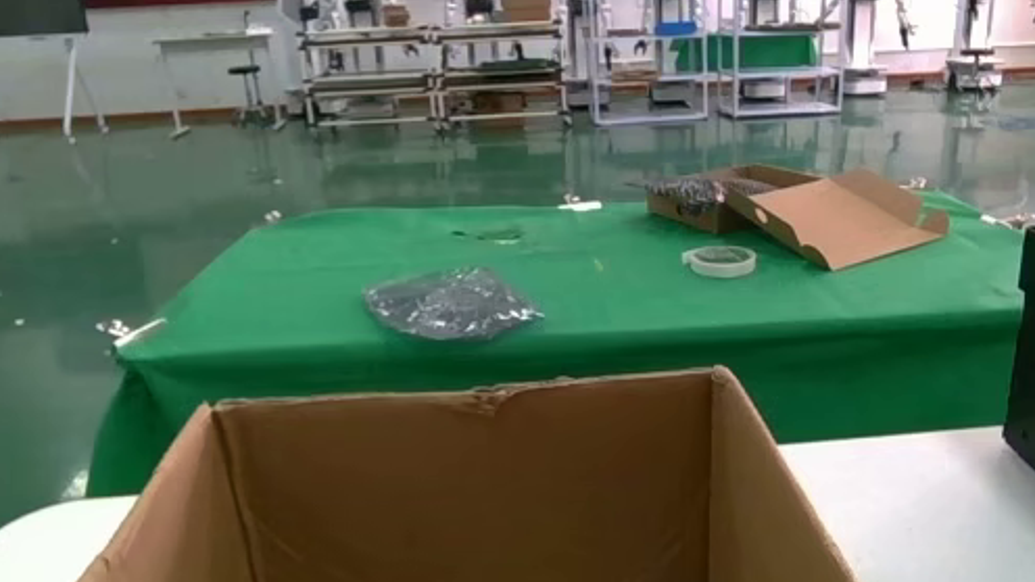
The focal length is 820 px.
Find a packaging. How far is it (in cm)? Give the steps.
Location: (854, 217)
Edges: (653, 211), (947, 224)
Apparent span = sqrt((947 - 653)**2 + (224 - 211)**2) = 294 px
Physical span ~ 43.3 cm
Depth = focal length * physical span / apparent span = 820 * 43.3 / 294 = 120.8 cm
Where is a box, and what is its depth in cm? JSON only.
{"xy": [574, 578], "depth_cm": 41.5}
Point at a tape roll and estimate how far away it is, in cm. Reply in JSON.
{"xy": [718, 263], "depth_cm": 105.3}
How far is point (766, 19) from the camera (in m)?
6.322
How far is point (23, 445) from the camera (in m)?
2.351
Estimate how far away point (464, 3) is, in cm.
648.5
